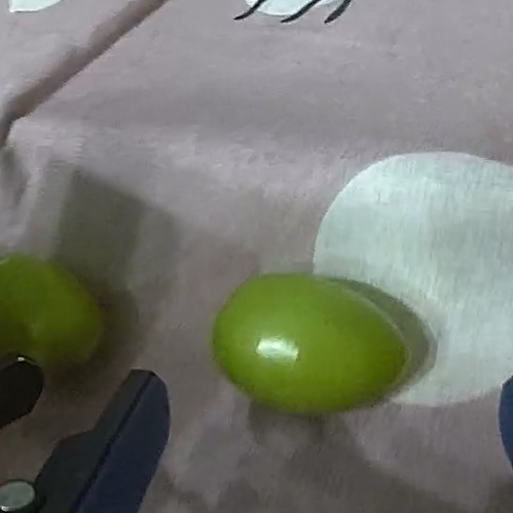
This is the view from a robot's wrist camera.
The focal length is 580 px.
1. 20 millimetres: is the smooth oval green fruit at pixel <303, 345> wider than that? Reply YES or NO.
YES
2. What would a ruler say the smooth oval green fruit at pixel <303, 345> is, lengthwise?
45 millimetres
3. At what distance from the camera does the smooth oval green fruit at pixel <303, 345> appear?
125 millimetres
